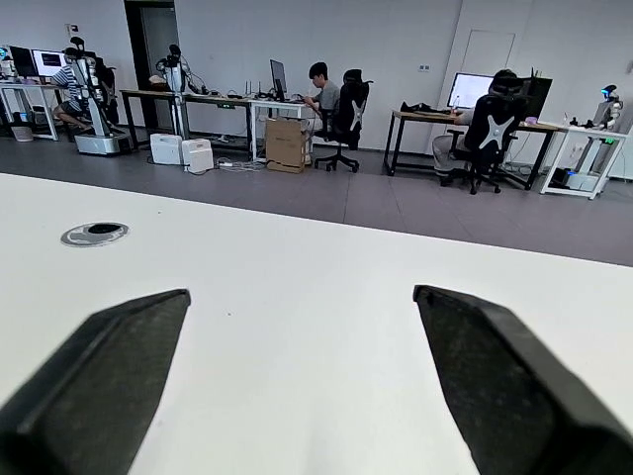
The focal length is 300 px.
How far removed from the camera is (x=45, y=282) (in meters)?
0.227

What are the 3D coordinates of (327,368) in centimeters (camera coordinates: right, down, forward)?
(0.8, 6.4, 17.7)

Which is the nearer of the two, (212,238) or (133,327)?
(133,327)

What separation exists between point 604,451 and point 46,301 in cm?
28.4

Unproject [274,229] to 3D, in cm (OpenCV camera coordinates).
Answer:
(-4.4, -3.5, 33.5)

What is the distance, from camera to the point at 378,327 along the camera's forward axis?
0.210m

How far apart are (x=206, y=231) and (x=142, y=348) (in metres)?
0.260

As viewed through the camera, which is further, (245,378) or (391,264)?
(391,264)

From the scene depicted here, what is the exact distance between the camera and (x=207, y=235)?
1.020 ft

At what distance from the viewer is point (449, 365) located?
0.258 feet

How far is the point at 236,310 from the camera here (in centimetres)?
21.5

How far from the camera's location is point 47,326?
0.623 ft

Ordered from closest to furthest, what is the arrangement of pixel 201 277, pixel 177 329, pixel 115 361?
pixel 115 361 → pixel 177 329 → pixel 201 277

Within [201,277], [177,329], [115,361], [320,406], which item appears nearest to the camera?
[115,361]

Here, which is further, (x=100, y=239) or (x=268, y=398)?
(x=100, y=239)

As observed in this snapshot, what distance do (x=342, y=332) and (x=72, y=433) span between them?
0.166 meters

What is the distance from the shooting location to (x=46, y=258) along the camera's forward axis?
0.838ft

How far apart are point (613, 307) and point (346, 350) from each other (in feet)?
0.795

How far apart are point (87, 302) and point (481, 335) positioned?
245 mm

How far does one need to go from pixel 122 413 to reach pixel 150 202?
0.368 metres

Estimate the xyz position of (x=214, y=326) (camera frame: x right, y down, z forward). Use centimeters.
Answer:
(-6.6, 4.4, 20.1)

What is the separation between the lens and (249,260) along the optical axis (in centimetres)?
27.4

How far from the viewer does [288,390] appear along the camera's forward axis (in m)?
0.164
